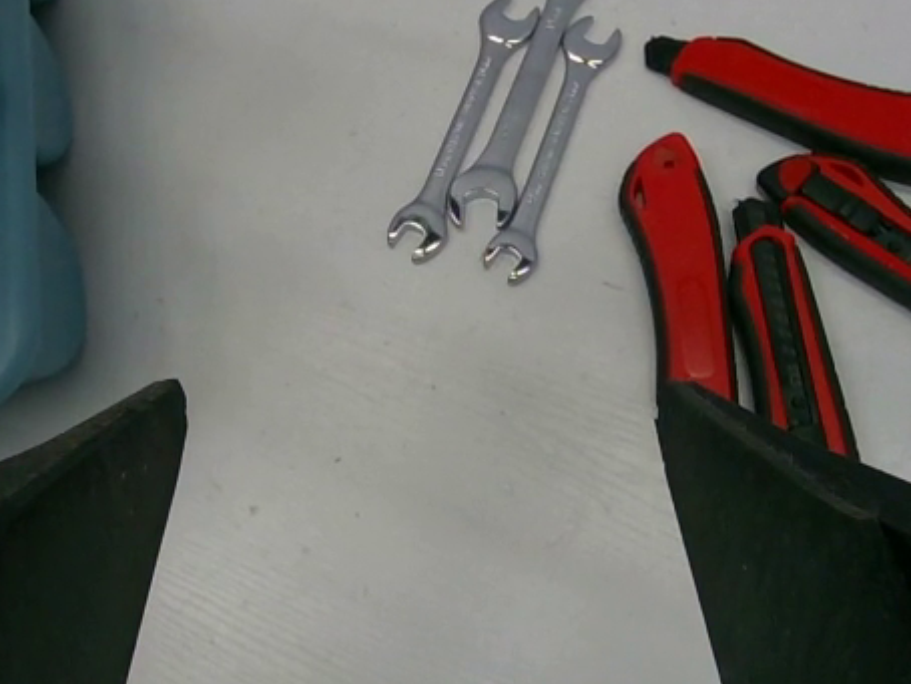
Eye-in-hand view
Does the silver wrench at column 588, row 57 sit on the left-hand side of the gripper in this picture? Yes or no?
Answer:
no
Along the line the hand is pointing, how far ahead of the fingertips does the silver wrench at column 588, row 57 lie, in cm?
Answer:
27.2cm
